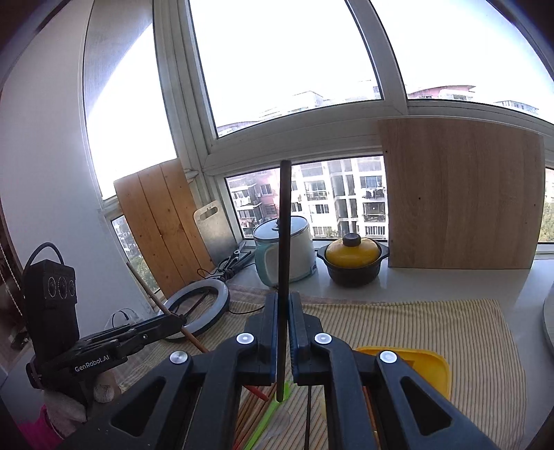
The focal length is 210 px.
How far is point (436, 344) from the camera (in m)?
0.298
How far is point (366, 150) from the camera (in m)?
0.516
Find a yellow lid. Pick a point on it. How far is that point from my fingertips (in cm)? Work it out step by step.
Where the fingertips would meet: pixel (280, 299), depth ≈ 12.9 cm
Yellow lid: pixel (349, 252), depth ≈ 52.7 cm
Forward = object depth − fingertip depth = 52.7 − 12.9 = 39.8 cm
Right of the fingertips ≈ 18.1 cm
Down from the fingertips ≈ -0.7 cm
Distance = √(forward² + right² + down²) = √(39.8² + 18.1² + (-0.7)²) = 43.7 cm
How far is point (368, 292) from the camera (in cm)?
51.0
